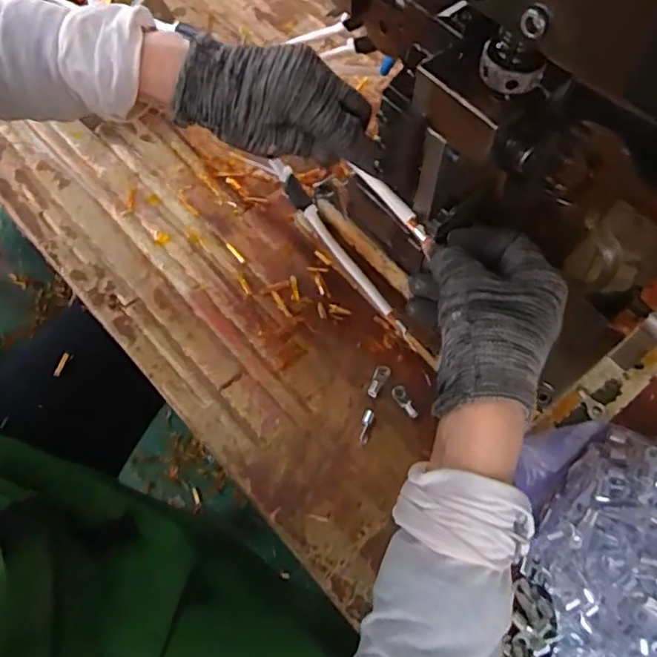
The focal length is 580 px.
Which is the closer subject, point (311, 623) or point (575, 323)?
point (575, 323)

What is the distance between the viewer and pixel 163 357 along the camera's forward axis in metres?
0.487

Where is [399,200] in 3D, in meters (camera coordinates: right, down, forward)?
(0.046, -0.082, 0.375)

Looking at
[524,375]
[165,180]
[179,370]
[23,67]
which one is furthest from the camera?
[165,180]

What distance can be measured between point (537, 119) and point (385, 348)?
0.238m

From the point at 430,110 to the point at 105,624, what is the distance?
51.8cm

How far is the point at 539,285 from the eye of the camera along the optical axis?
1.020 feet

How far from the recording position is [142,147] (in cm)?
59.1

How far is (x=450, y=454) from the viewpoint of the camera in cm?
28.9

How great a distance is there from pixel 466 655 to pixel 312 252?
35.8 centimetres

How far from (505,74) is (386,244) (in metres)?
0.171

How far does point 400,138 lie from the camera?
0.330 m

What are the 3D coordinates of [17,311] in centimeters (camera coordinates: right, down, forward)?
(-67.0, -3.6, 125.3)

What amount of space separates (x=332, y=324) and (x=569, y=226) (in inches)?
7.90

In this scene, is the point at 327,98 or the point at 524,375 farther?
the point at 327,98

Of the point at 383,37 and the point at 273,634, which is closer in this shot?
the point at 383,37

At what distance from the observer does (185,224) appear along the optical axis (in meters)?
0.551

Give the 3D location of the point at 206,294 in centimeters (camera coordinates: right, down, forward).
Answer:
(-10.8, -3.1, 51.7)

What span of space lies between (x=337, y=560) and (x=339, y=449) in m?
0.081

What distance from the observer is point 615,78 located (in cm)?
21.7

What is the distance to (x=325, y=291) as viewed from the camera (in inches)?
20.22

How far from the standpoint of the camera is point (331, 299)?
0.510 meters

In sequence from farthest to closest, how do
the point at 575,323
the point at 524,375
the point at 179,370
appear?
the point at 179,370 → the point at 575,323 → the point at 524,375
